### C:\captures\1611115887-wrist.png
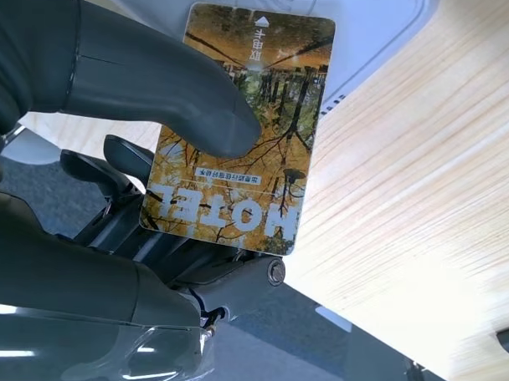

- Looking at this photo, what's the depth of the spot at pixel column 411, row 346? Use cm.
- around 34 cm
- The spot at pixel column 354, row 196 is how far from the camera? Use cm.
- around 23 cm
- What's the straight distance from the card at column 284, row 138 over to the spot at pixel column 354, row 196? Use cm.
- around 12 cm
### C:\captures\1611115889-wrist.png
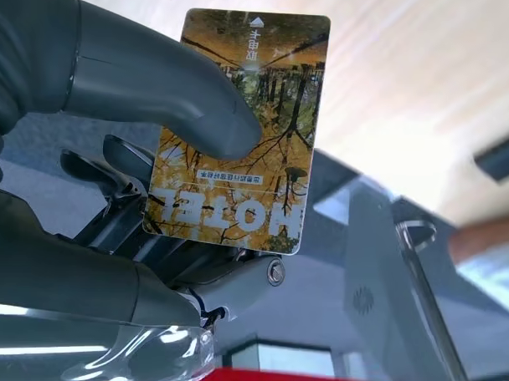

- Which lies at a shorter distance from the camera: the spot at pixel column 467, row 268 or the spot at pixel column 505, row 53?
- the spot at pixel column 505, row 53
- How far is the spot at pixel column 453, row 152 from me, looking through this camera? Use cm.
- around 36 cm
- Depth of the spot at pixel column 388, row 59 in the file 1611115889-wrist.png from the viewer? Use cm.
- around 27 cm
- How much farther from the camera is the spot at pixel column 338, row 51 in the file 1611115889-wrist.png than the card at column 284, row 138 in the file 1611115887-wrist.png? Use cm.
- 14 cm
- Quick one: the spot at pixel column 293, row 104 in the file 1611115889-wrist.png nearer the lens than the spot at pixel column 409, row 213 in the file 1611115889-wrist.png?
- yep
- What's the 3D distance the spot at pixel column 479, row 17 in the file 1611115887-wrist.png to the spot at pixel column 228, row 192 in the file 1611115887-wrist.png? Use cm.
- around 14 cm
